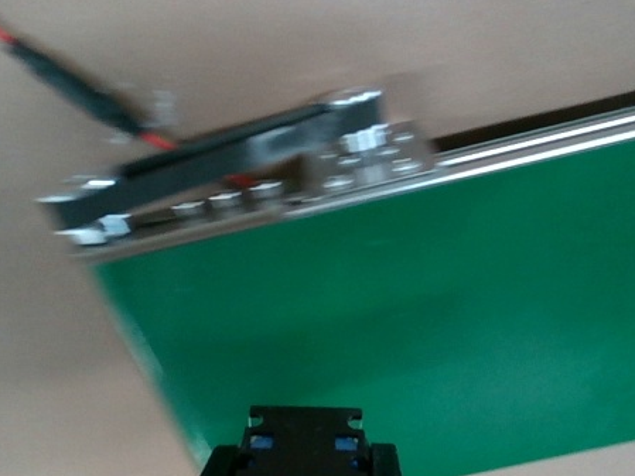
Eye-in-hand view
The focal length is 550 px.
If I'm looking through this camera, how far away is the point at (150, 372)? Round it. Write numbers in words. Twenty-two centimetres.
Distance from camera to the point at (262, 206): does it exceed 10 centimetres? Yes.
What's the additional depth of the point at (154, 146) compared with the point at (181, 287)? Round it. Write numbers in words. Five centimetres.
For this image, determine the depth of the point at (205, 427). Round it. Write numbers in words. Twenty-four centimetres.
